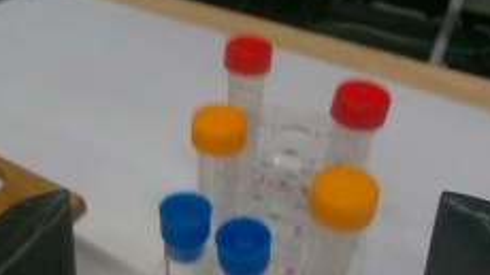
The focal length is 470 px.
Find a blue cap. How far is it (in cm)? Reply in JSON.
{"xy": [243, 233], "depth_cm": 13.7}
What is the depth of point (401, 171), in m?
0.338
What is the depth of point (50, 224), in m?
0.079
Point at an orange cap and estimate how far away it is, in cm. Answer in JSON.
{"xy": [344, 197], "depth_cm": 14.1}
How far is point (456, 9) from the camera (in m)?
1.505
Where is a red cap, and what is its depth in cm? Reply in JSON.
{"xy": [358, 109], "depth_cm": 16.9}
